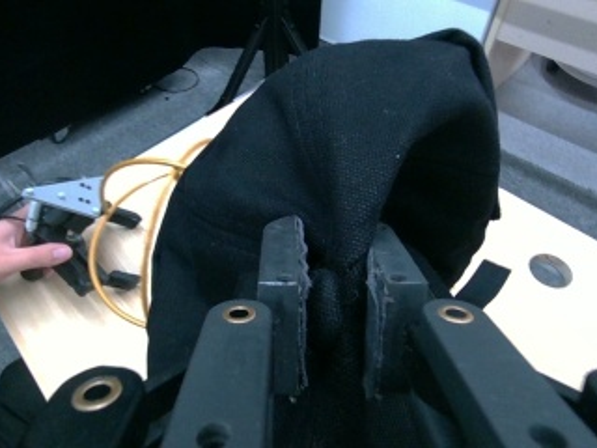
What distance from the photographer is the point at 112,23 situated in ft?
4.571

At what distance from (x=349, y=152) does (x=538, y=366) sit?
1.459 feet

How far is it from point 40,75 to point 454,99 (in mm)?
1583

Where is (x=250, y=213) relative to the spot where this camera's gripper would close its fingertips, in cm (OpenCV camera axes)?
(-2.1, -1.0, 1.1)

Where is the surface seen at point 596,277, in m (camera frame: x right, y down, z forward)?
(0.361, 0.065, 0.496)

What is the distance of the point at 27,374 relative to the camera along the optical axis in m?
0.517

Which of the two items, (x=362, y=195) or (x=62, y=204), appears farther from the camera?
(x=62, y=204)

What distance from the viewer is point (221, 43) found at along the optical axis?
179.3 centimetres

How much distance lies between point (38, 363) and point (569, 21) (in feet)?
5.003

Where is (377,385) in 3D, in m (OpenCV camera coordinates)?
(0.016, 0.033, 0.083)

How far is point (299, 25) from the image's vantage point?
167.6 centimetres

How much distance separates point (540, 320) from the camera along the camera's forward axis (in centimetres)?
46.2

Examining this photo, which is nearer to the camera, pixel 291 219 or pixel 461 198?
pixel 291 219

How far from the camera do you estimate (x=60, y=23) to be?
1268 mm

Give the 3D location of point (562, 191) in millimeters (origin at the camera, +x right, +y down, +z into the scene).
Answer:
(906, -112, 1401)

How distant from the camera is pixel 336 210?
0.094m

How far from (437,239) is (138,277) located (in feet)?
1.391

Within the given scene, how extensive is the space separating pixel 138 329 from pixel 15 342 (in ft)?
0.461

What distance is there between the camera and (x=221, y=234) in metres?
0.137

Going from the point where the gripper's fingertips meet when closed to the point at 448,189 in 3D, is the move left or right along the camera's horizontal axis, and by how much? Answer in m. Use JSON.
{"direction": "right", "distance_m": 0.051}

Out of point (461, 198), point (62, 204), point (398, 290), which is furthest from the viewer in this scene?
point (62, 204)

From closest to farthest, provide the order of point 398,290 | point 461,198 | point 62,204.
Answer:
1. point 398,290
2. point 461,198
3. point 62,204

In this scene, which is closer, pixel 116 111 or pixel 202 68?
pixel 116 111

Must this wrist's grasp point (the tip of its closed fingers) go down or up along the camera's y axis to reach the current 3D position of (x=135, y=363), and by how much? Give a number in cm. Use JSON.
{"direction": "down", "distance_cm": 14.5}

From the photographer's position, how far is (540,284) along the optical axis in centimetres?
49.0

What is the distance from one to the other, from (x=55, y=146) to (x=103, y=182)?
1376 millimetres

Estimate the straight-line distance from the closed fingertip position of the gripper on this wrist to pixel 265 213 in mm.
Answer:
20
